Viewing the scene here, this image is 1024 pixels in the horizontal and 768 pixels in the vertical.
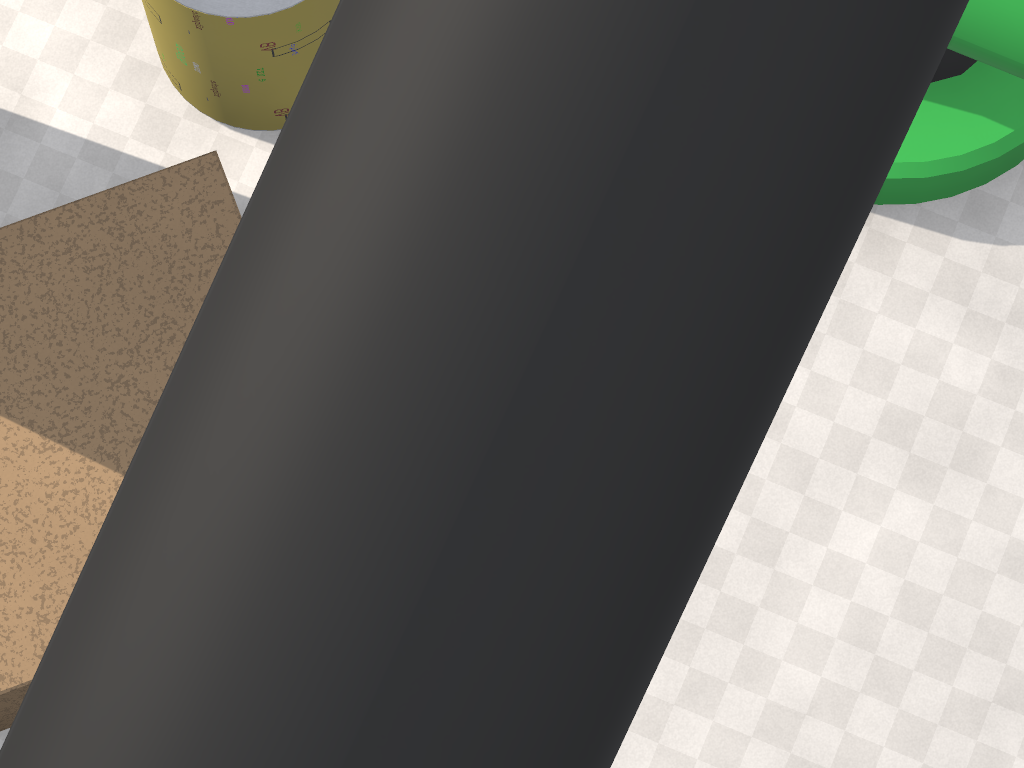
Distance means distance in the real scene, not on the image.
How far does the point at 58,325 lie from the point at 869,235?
0.265 meters

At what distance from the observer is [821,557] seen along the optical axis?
978 millimetres

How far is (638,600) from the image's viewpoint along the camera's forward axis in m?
0.421

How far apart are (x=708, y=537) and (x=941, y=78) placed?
569mm

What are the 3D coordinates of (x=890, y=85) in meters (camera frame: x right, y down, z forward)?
(0.051, -0.041, 0.418)

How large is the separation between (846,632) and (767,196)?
1.891 ft

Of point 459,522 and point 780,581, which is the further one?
point 780,581

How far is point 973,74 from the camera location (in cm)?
98.2

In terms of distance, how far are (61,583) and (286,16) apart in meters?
0.182

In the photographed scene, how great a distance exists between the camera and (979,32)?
0.878 metres

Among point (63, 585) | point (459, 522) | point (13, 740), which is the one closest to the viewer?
point (459, 522)

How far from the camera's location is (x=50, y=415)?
93.3 cm

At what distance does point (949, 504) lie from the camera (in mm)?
983

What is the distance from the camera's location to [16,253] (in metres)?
0.946

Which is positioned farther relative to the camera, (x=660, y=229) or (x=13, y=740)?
(x=13, y=740)

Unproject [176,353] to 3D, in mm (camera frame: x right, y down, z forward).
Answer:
(-102, -9, 938)

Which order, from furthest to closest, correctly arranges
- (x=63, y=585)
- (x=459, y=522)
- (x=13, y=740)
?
(x=63, y=585)
(x=13, y=740)
(x=459, y=522)

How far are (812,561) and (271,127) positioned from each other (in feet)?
0.739

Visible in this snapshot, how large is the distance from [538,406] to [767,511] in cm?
58.4

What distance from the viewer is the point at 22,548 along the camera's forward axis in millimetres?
922

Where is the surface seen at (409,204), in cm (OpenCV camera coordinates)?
(-1.4, -2.4, 40.6)

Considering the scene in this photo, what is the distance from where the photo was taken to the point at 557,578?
1.344 ft
